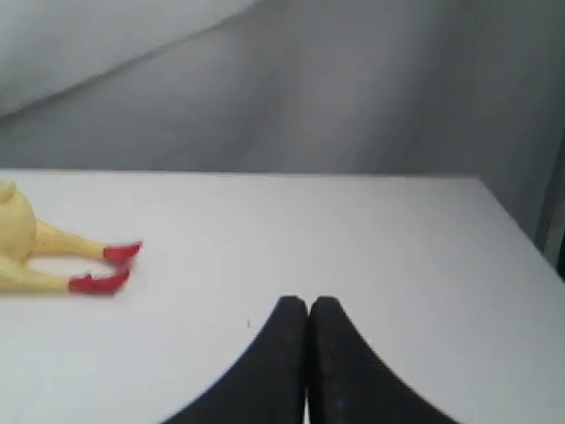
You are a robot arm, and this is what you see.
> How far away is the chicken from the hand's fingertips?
16.4 inches
